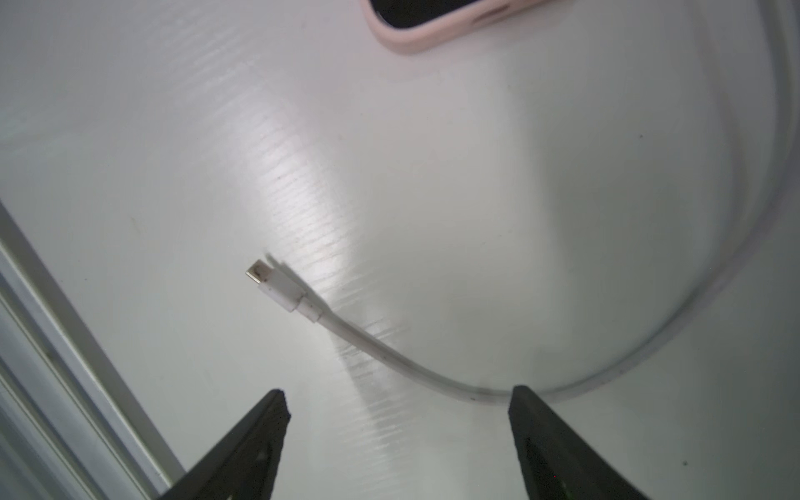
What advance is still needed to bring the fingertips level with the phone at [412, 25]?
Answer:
Still 5.4 centimeters.
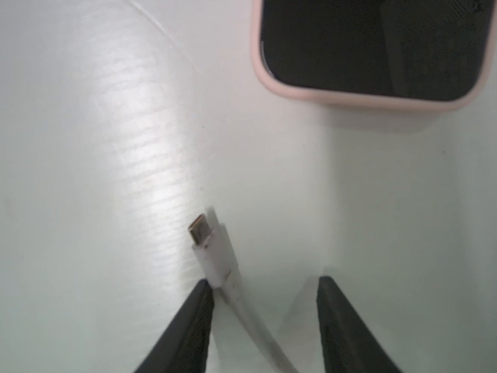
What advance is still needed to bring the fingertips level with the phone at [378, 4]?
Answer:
Still 3.0 centimeters.
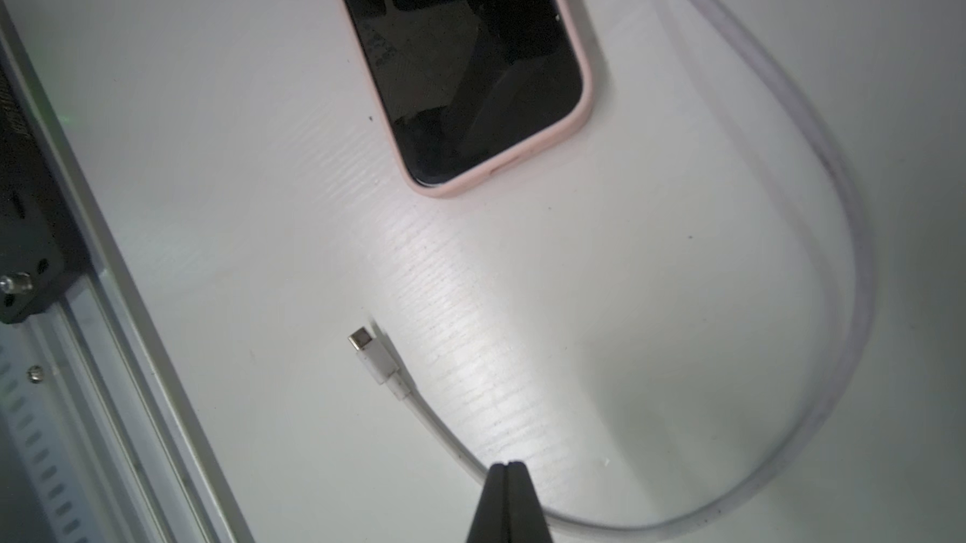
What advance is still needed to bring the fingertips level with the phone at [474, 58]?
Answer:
Still 9.1 centimeters.
